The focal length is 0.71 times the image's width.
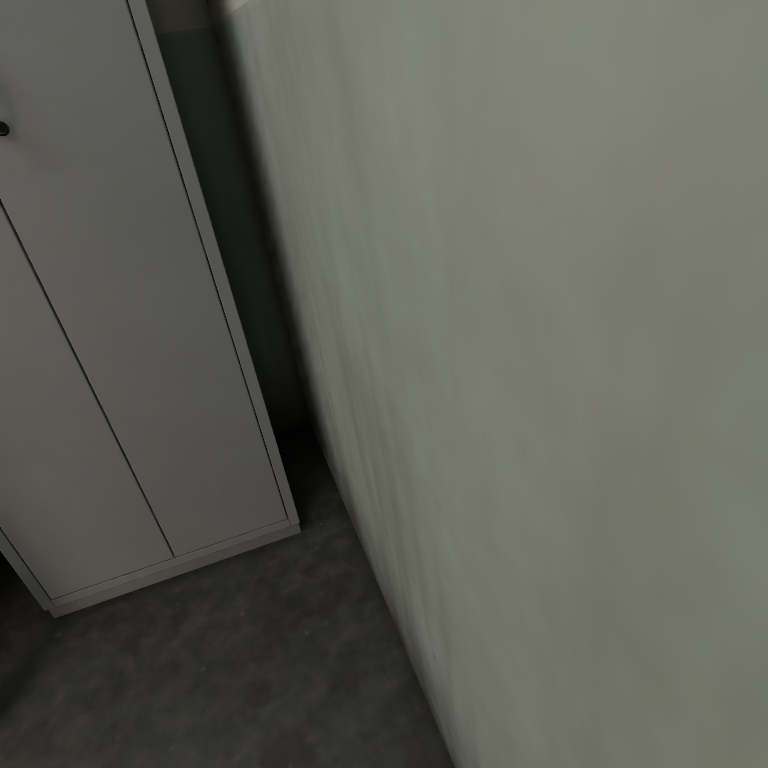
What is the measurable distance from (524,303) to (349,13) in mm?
260

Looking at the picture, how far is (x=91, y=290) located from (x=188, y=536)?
2.013 feet

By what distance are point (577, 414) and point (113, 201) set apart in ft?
2.999

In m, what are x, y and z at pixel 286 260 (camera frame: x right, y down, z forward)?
(-0.202, -0.256, 1.154)

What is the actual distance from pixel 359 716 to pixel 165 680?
0.412 m

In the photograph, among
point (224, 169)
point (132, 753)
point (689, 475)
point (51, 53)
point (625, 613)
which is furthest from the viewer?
point (224, 169)

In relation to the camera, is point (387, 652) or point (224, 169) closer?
point (387, 652)

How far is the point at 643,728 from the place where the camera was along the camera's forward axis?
27.4 cm

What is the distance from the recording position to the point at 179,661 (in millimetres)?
1157

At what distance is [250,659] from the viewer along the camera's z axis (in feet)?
3.740

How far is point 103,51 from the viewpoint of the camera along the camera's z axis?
0.824m

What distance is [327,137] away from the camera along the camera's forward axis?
1.759 feet

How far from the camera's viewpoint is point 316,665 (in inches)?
43.72

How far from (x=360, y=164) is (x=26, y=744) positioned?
1237 mm

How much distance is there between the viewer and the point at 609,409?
22.5 cm

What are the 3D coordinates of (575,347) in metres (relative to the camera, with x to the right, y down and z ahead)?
(0.081, -0.015, 0.236)

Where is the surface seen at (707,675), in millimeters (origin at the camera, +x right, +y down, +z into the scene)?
(125, 112, 214)

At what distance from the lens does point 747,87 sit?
0.134m

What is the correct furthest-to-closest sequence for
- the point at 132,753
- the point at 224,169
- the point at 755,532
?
the point at 224,169, the point at 132,753, the point at 755,532

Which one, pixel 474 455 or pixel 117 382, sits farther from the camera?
pixel 117 382

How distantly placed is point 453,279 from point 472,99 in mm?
107

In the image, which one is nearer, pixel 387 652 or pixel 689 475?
pixel 689 475

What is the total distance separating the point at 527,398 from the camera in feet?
0.958
